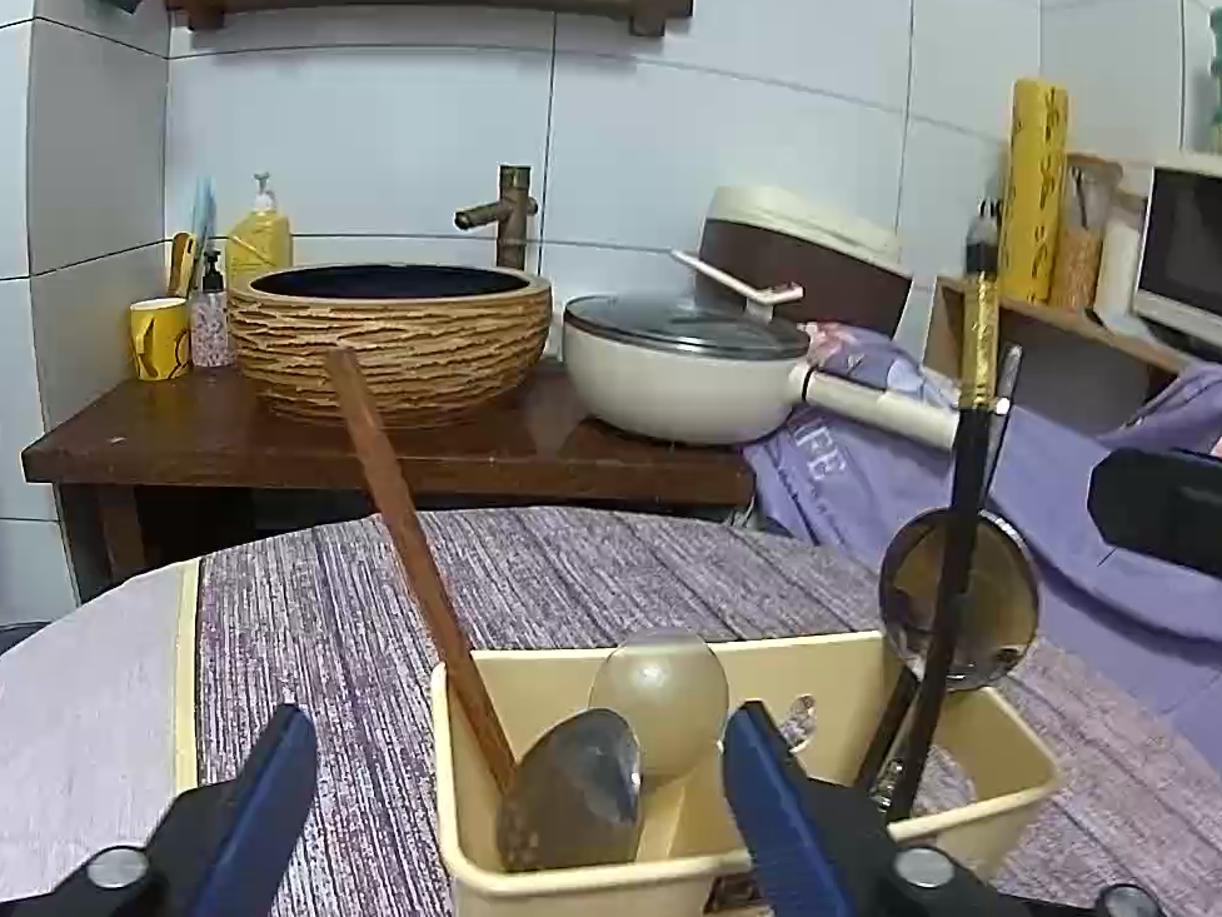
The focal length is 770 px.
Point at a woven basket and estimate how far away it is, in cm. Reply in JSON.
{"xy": [437, 358], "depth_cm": 75.2}
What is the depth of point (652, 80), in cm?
101.3
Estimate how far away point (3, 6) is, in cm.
56.2
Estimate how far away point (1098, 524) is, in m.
0.113
